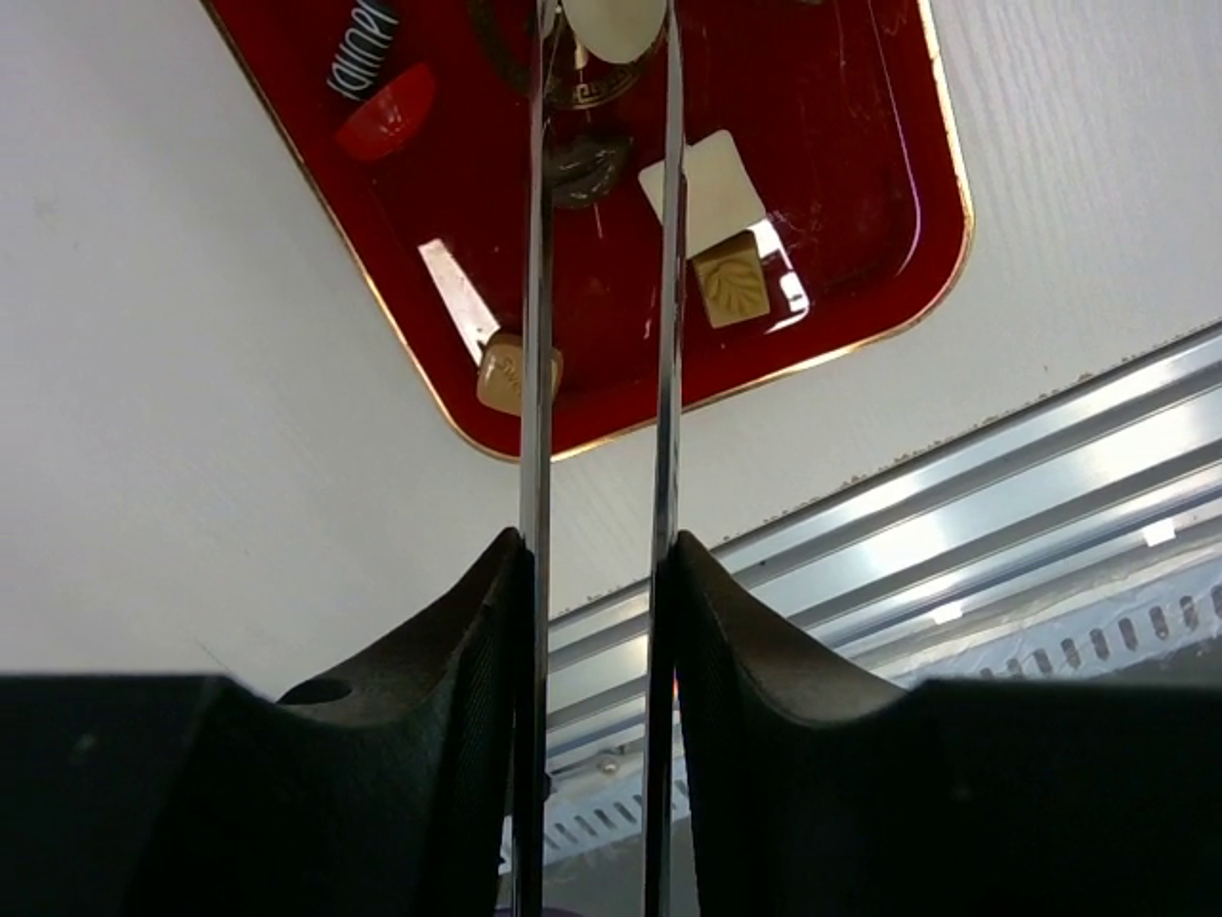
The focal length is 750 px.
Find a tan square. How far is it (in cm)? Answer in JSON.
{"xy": [728, 285], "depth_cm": 22.0}
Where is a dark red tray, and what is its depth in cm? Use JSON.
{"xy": [860, 211], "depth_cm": 22.3}
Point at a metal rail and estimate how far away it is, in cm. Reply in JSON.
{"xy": [993, 516], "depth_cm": 27.4}
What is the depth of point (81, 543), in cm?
29.9
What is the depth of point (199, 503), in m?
0.287
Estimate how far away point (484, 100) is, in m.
0.214
